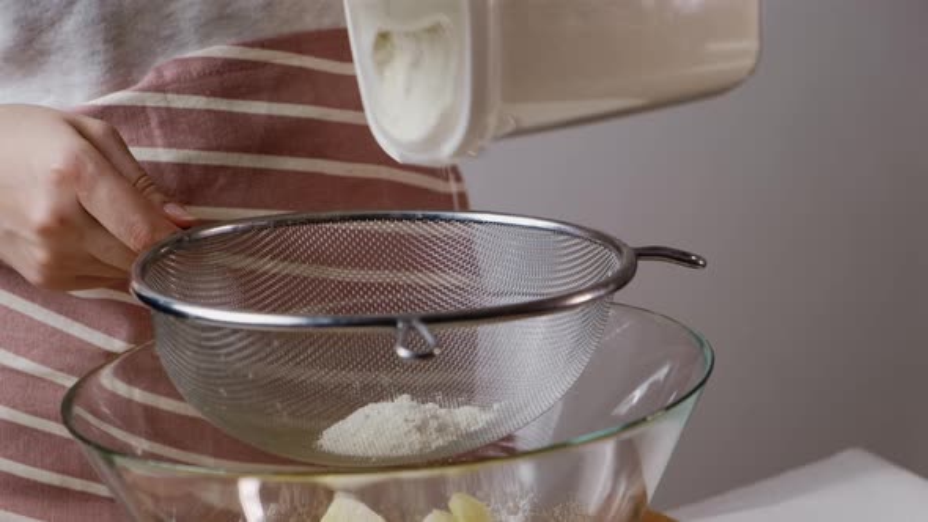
Work out whether the glass bowl rim at <397, 472> or the pile of flour in sieve is the more distant one. Return JSON. Answer: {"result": "pile of flour in sieve"}
How far off is the sieve rim at <379, 319> from whoever took this picture in millimeters? Roughly is fine. Return JSON. Answer: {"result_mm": 752}
size check: the glass bowl rim at <397, 472> or the pile of flour in sieve, which wins? Return JSON. Answer: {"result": "glass bowl rim"}
